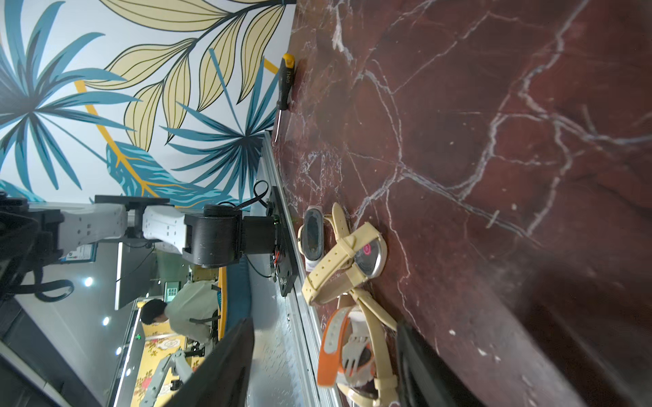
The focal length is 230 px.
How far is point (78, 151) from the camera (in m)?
0.524
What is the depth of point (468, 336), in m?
0.116
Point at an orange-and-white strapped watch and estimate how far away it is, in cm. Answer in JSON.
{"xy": [335, 348], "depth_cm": 13.7}
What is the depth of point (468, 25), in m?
0.122
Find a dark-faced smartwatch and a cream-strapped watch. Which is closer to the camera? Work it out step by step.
Dark-faced smartwatch: at (312, 236), depth ≈ 21.7 cm
Cream-strapped watch: at (367, 253), depth ≈ 18.1 cm
Comparison: 18.1 < 21.7
Answer: cream-strapped watch
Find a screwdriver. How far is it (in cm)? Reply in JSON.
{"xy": [285, 80], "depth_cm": 39.4}
